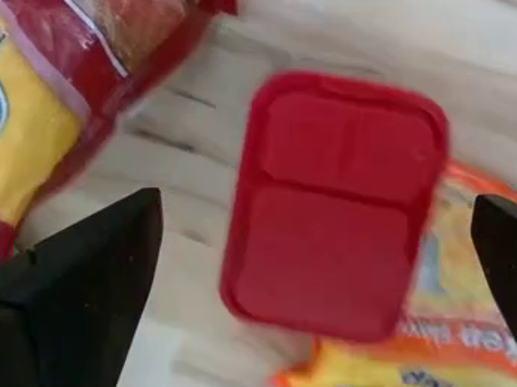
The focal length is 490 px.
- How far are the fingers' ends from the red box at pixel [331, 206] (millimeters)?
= 6
